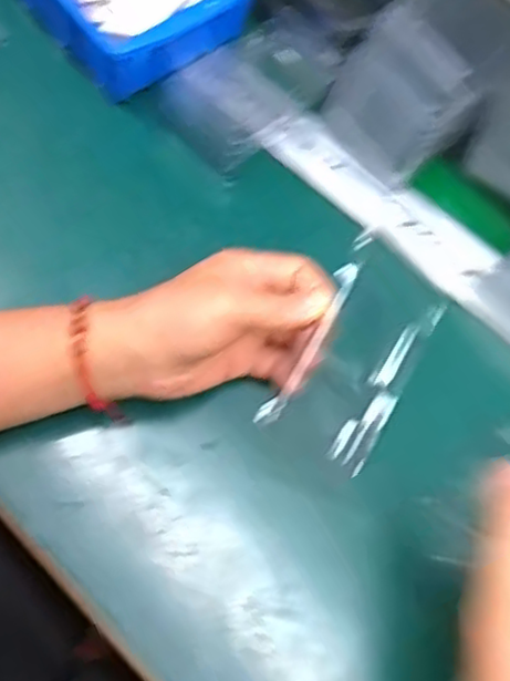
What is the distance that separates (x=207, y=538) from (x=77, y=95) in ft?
1.04

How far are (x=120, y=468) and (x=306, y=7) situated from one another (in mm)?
358

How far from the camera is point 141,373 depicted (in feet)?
1.30

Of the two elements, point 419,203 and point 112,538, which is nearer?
point 112,538

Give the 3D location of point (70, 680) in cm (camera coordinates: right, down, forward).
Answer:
(-14.2, 25.4, 56.8)

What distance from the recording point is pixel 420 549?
449 millimetres

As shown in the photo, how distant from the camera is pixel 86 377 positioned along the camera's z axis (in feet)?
1.29

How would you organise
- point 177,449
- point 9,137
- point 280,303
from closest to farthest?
point 280,303, point 177,449, point 9,137

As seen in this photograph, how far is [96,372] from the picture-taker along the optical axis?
39.2cm

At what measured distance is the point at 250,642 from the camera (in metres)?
0.42

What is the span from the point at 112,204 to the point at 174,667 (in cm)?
29.1

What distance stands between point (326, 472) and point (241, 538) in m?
0.07

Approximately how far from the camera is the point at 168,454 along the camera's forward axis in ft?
1.47

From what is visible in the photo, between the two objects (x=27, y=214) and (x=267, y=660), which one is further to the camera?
(x=27, y=214)

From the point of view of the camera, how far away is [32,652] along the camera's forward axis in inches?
21.95

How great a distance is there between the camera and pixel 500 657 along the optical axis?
0.34m

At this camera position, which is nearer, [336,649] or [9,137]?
[336,649]

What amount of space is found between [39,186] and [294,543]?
0.28m

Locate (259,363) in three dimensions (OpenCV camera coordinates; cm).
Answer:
(0.1, 1.3, 44.6)

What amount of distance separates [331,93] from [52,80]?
20.0 centimetres

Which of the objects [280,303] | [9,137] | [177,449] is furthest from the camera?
[9,137]

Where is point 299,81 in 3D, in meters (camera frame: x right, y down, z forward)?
(0.031, -0.187, 0.528)

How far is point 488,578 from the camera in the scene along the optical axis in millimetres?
344
